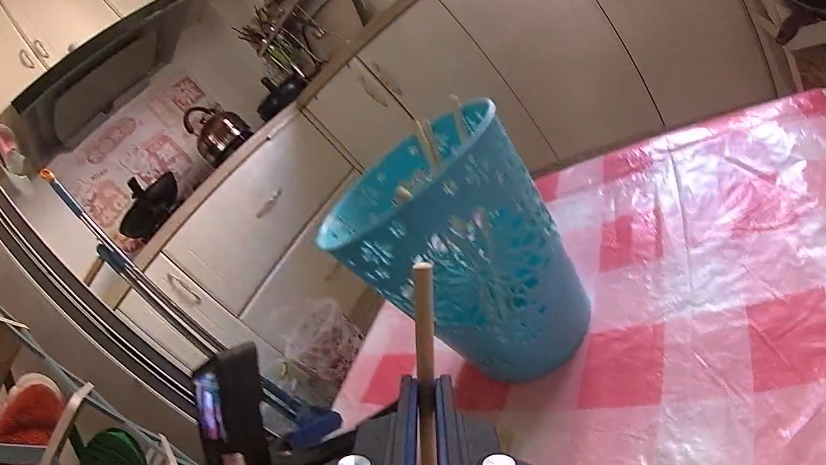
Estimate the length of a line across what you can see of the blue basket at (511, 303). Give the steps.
Real size ≈ 18.4 cm
Edge pixels: (393, 150), (511, 381)
Size in pixels = √((511 - 393)² + (381 - 150)²) = 259 px
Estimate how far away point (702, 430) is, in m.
0.156
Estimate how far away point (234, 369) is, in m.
0.211
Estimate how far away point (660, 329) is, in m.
0.214
